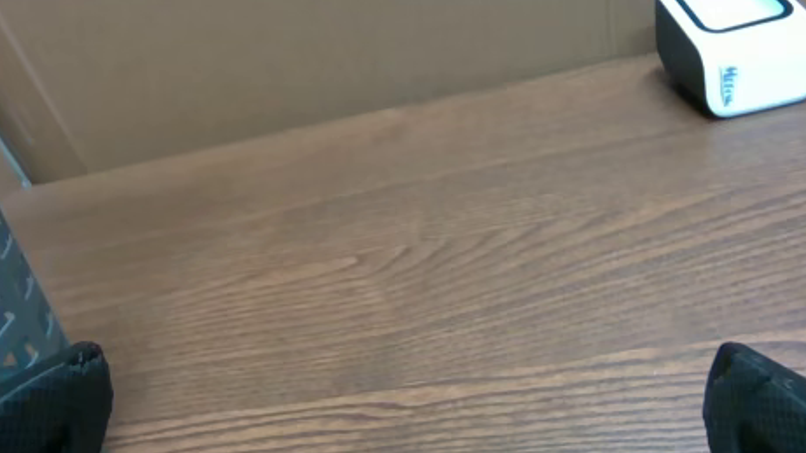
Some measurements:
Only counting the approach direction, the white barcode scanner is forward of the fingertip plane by 36.5 centimeters.
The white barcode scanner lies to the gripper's right.
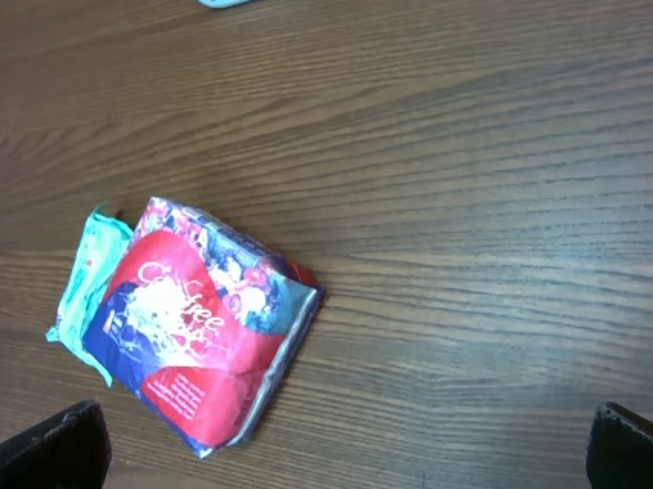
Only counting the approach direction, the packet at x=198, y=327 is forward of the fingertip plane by 17.9 centimeters.
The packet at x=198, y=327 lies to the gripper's left.
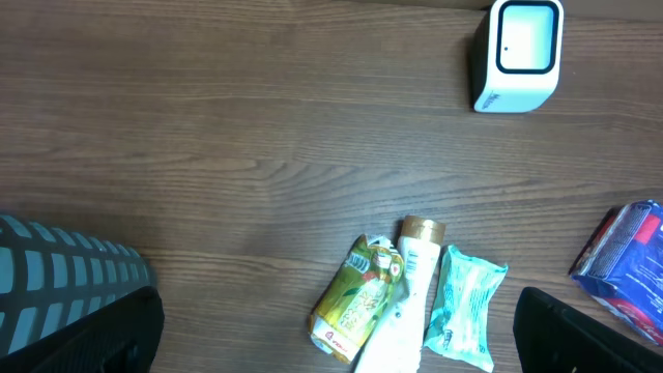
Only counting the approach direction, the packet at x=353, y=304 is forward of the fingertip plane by 20.0 centimeters.
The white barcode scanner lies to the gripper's right.
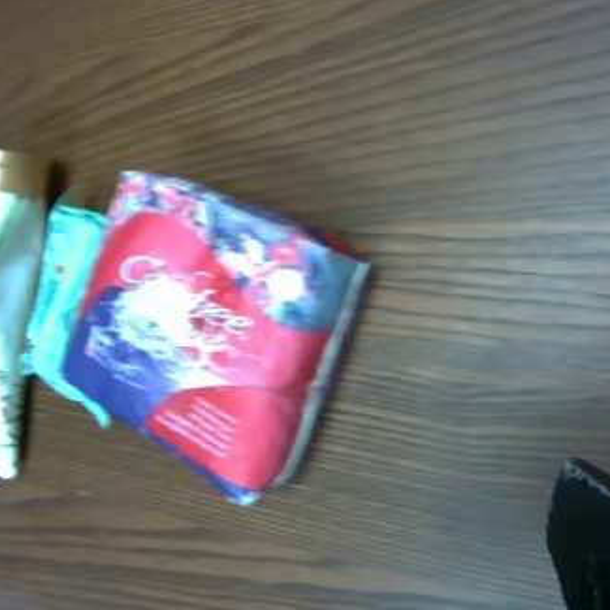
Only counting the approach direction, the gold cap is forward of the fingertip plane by 29.4 centimeters.
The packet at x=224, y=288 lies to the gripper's left.
